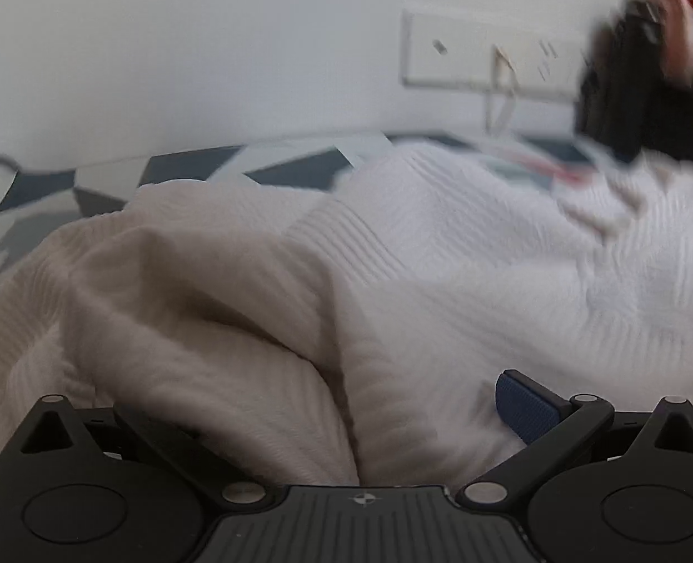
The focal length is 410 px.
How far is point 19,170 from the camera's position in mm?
380

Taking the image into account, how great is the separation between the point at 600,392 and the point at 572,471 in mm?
101

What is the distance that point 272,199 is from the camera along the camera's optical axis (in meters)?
0.263

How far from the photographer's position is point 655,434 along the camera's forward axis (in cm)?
6.6

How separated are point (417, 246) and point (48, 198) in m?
0.374

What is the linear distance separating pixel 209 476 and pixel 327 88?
0.455m

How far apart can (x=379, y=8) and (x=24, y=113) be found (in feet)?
1.436

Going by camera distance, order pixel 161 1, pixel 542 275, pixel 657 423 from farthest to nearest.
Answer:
pixel 161 1 → pixel 542 275 → pixel 657 423

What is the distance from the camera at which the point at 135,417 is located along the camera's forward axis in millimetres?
82

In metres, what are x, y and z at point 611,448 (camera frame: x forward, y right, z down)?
(0.080, 0.064, 0.041)

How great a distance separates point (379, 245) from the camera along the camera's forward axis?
22.0 centimetres

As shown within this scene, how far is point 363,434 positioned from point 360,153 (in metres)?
0.359

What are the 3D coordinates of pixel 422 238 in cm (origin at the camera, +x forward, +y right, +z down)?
(23.2, 4.3, -2.5)

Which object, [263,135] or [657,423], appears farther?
[263,135]

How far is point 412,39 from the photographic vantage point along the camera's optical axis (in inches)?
16.88

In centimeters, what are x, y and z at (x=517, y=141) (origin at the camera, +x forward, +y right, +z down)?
(49.3, 22.4, -18.5)

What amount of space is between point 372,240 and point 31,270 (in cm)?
17.8

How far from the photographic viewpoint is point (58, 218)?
30.7 centimetres

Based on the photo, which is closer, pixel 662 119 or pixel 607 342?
pixel 607 342

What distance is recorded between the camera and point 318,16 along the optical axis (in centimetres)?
39.2

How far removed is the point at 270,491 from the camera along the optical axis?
0.062m

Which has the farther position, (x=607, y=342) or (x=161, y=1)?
(x=161, y=1)

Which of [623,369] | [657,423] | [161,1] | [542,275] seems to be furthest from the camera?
[161,1]
